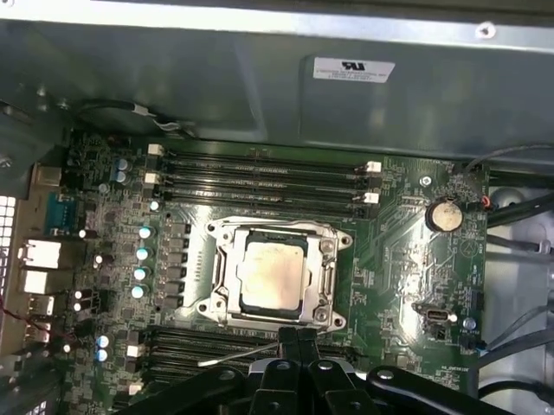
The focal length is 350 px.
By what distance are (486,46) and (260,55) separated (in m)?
0.075

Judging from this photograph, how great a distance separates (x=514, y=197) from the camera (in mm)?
249

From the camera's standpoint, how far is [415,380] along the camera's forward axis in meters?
0.103

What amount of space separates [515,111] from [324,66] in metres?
0.094

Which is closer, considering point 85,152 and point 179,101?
point 179,101

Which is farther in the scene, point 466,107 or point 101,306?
point 101,306

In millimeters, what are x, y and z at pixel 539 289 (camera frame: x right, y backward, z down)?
(189, -242, 56)

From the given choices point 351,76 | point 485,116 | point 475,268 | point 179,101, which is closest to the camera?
point 351,76

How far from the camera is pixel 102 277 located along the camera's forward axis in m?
0.243

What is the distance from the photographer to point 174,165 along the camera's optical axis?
0.243 metres

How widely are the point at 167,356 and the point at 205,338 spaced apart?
0.029 metres

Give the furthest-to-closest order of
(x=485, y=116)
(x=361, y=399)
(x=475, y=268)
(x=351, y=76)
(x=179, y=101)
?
(x=475, y=268) > (x=179, y=101) > (x=485, y=116) > (x=351, y=76) > (x=361, y=399)

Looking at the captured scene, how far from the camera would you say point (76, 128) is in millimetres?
250

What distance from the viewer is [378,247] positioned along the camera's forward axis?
236 mm

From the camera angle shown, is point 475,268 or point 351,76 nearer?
point 351,76

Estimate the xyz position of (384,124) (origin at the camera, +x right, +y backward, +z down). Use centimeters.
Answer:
(6.1, -19.1, -4.8)

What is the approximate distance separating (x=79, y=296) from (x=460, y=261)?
261mm

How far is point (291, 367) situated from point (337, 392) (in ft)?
0.073

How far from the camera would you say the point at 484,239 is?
0.767 feet

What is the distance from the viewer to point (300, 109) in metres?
0.180

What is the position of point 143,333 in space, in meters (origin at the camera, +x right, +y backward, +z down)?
(-0.087, -0.225, 0.080)

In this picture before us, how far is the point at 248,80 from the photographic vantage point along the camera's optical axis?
0.153 m

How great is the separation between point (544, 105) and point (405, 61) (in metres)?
0.072
